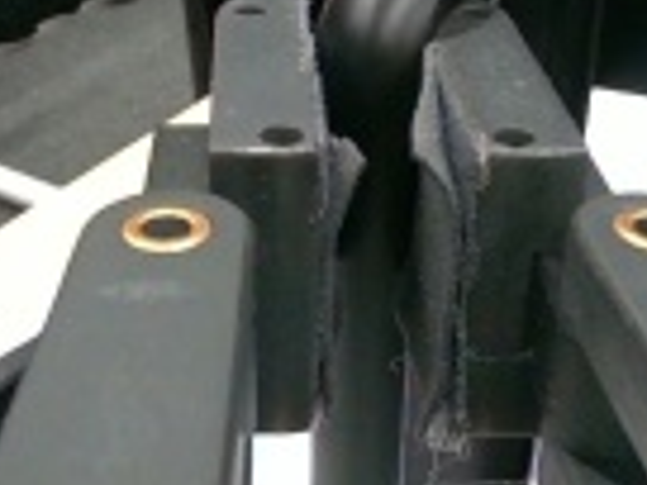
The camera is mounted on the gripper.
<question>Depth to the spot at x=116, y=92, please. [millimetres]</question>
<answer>2254 mm.</answer>
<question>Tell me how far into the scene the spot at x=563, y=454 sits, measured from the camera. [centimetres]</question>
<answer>It's about 8.3 cm away.</answer>
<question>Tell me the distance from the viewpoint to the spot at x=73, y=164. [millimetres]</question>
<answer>Around 1990 mm.</answer>
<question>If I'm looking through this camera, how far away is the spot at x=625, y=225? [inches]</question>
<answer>Roughly 3.1 in.</answer>
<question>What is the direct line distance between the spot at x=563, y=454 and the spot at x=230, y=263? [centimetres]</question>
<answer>That's roughly 3.1 cm.</answer>
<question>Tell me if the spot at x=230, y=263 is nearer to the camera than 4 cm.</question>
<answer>no</answer>
